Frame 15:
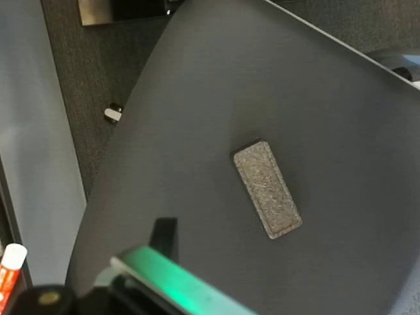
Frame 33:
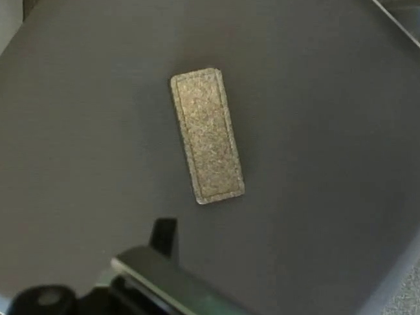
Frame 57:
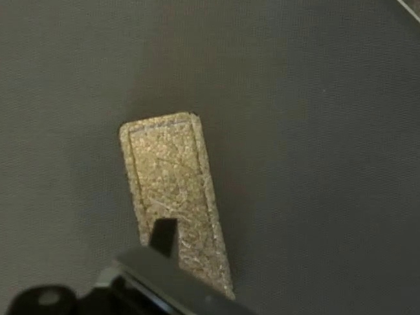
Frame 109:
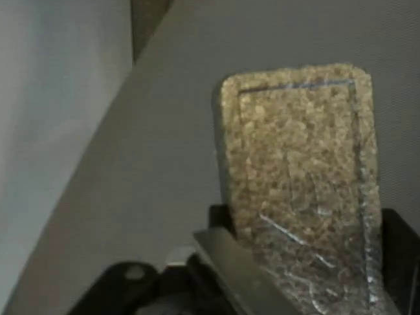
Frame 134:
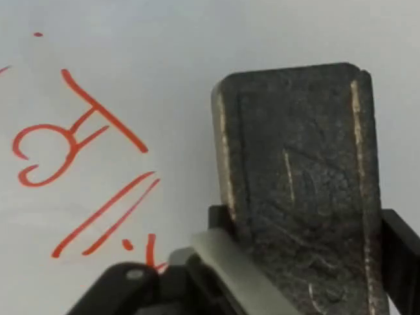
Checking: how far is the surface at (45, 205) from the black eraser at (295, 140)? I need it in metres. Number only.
0.11
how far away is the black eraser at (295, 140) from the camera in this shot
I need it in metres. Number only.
0.16
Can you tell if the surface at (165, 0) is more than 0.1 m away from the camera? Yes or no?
Yes.
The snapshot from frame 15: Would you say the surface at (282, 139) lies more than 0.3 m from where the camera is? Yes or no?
Yes.
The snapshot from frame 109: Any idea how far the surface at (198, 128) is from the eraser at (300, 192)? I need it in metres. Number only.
0.20
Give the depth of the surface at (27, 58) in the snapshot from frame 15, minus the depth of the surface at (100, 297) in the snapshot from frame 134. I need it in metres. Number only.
0.91
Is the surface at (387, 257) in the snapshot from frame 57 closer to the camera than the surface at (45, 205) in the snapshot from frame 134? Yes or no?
No.
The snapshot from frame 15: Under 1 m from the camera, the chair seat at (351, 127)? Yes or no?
Yes.
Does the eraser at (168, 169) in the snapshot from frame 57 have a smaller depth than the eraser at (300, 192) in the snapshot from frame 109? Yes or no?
No.
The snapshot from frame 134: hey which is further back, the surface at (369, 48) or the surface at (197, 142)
surface at (369, 48)
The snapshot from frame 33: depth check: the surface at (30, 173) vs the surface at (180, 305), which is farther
surface at (30, 173)
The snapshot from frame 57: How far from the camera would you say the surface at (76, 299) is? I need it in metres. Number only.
0.11
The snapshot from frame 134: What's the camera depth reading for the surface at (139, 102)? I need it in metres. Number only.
0.22
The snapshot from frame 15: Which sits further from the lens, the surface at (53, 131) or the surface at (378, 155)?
surface at (53, 131)
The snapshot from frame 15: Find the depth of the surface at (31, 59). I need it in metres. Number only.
1.04
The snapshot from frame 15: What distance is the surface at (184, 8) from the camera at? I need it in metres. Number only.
0.62
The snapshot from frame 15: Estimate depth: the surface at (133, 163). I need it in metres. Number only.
0.63
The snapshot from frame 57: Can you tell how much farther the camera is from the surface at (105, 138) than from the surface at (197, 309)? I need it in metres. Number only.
0.21
